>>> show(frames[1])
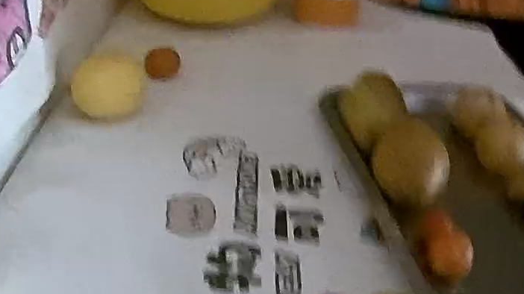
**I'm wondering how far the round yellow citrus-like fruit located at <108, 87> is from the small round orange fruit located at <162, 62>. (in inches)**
~3.5 inches

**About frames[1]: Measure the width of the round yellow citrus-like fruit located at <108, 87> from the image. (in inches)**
~2.5 inches

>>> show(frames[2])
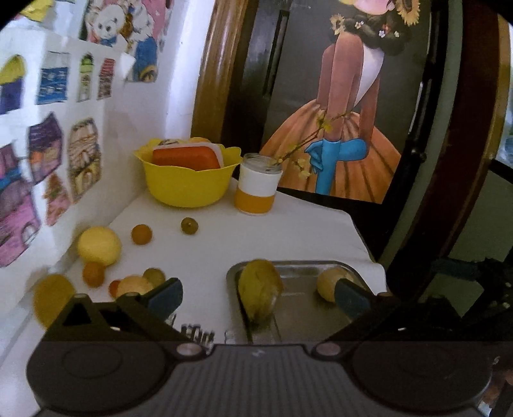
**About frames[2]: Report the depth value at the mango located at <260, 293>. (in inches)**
~10.0 inches

